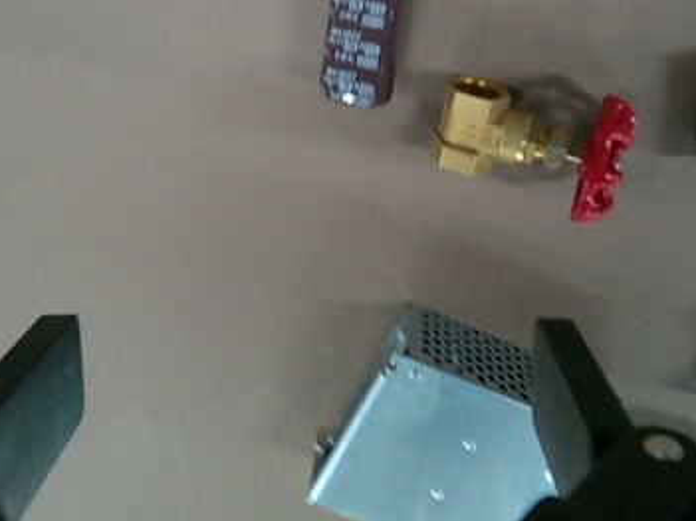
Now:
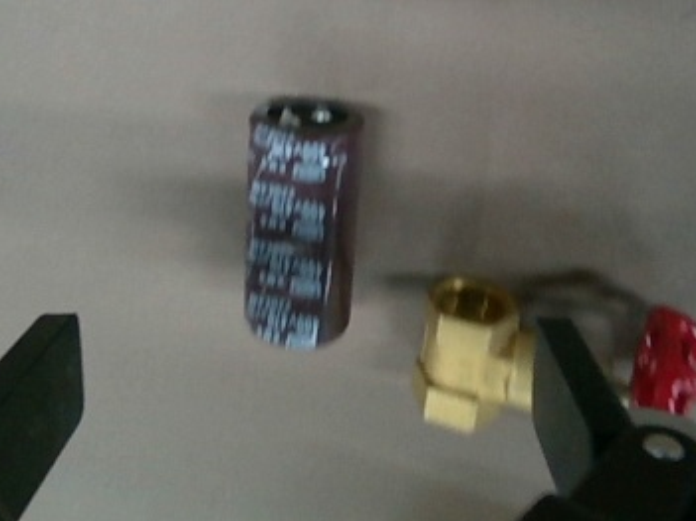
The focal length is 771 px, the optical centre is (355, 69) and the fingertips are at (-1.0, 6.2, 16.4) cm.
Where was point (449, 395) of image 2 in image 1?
[457, 150]
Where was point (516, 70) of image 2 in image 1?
out of view
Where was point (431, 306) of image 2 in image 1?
[450, 88]
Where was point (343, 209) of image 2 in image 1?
[396, 14]
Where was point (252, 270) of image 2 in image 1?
[330, 50]
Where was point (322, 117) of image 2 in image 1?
out of view
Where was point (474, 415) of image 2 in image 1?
[474, 164]
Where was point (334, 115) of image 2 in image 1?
out of view
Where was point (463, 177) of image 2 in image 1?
[478, 2]
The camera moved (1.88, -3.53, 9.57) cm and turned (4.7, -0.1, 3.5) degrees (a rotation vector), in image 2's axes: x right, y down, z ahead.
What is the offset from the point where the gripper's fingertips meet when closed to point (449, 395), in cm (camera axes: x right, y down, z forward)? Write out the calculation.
In image 1: (457, 150)
Lens distortion: small
Corrected for the turn = (457, 150) rotated by (-4.7, 0.1, -3.5) degrees = (466, 208)
Disparity in y = 208 - 395 = -187 px
Pixels from centre = 208 - 69 = 139 px
Depth = (focal length · move down - pixels from centre · move ahead) / disparity = (771 · (-3.53) - 139 · 9.57) / (-187) = (-2721.63 - 1330.23) / (-187) = -4051.86 / (-187) = 21.7 cm
Right of the camera = (x - centre x) · depth / focal length = (449 - 355) · 21.7 / 771 = 2.6 cm
Down from the camera = (y - centre y) · depth / focal length = (395 - 69) · 21.7 / 771 = 9.2 cm
From the fingertips = (right, down, depth) - fingertips = (2.6, 9.2, 21.7) - (-1.0, 6.2, 16.4) = (3.6, 3.0, 5.3) cm
Between the fingers? no
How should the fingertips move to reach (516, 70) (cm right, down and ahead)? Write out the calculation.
In image 1: out of view, so can't triangulate
Depth by eye ≈ 20.9 cm
Right of the camera = (x - centre x) · depth / focal length = (516 - 355) · 20.9 / 771 = 4.4 cm
Down from the camera = (y - centre y) · depth / focal length = (70 - 69) · 20.9 / 771 = 0.0 cm
From the fingertips = (right, down, depth) - fingertips = (4.4, 0.0, 20.9) - (-1.0, 6.2, 16.4) = (5.4, -6.2, 4.5) cm
Between the fingers? no
